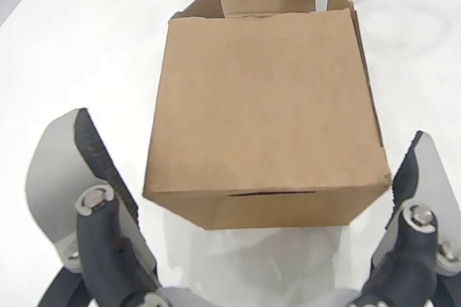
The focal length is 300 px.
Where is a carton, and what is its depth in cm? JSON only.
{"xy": [266, 133], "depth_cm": 10.3}
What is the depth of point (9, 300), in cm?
15.4
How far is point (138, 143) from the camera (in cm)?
19.6
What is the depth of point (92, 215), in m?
0.074
